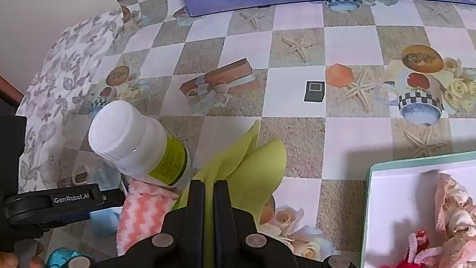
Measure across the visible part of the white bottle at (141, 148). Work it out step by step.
Actual span ~ 5.5 cm
Edges: (126, 174), (158, 121)
Span in the image = sqrt((158 - 126)**2 + (174 - 121)**2) = 62 px
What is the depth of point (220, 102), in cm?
30.3
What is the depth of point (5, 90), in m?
1.242
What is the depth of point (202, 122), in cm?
30.1
